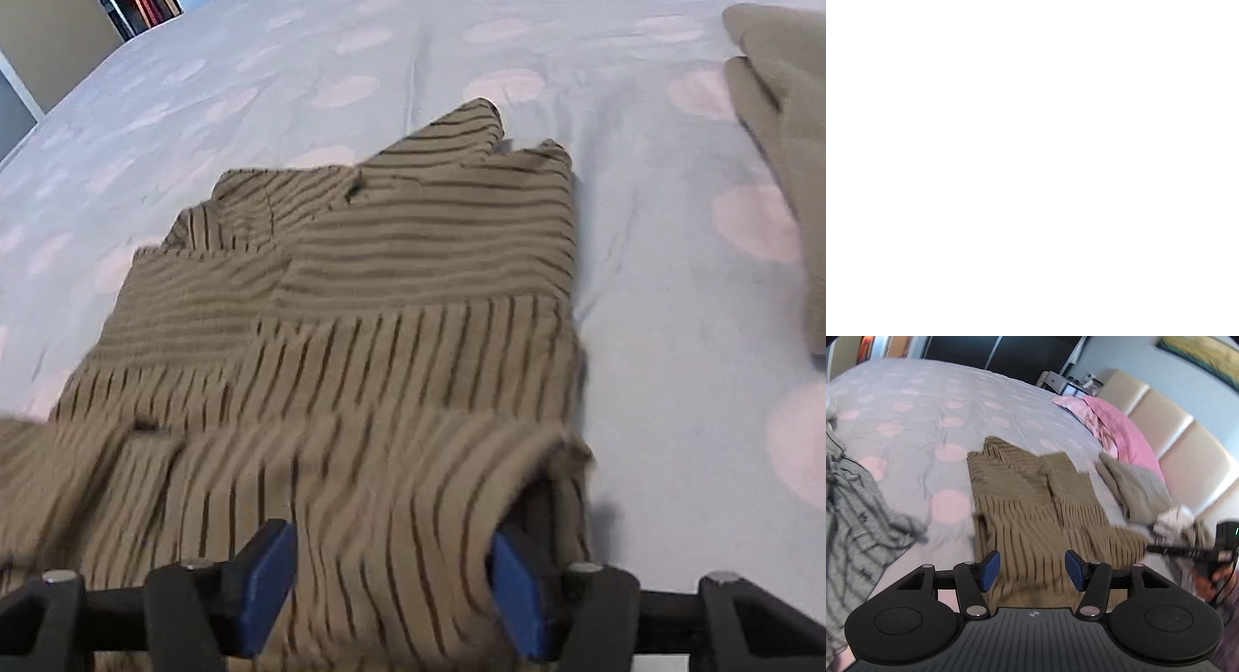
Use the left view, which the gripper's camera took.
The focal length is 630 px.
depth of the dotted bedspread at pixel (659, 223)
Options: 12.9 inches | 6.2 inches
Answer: 12.9 inches
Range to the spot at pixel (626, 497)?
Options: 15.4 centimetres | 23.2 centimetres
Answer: 23.2 centimetres
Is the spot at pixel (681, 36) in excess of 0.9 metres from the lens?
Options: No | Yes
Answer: No
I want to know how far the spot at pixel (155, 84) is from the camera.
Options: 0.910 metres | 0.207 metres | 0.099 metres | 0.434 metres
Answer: 0.910 metres
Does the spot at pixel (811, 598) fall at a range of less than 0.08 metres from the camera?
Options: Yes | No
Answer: No
